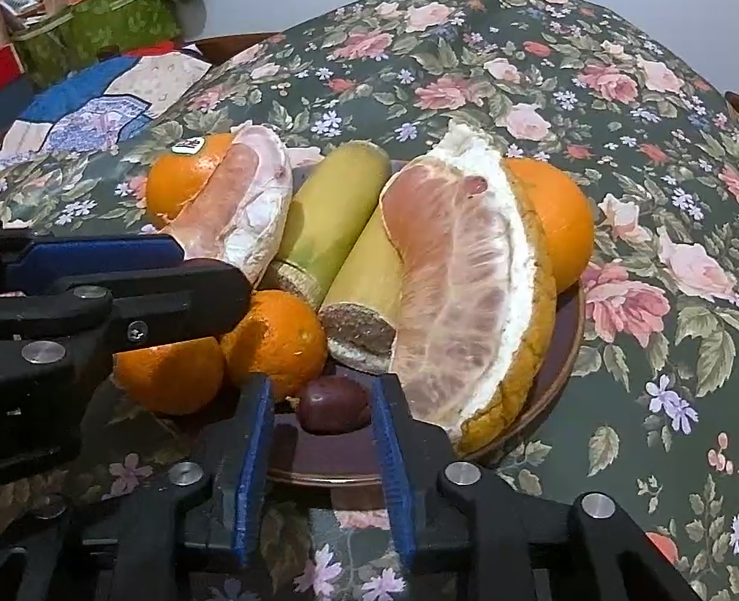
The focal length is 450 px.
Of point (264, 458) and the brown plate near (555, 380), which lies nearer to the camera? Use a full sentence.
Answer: Of the brown plate near (555, 380) and point (264, 458), the one nearer the lens is point (264, 458).
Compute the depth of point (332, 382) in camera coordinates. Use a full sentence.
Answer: Point (332, 382) appears at a camera distance of 137 millimeters.
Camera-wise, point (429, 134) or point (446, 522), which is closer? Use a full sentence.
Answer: Of point (429, 134) and point (446, 522), nearest the camera position is point (446, 522).
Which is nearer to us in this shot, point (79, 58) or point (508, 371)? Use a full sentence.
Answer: Between point (79, 58) and point (508, 371), the lens is nearest to point (508, 371).
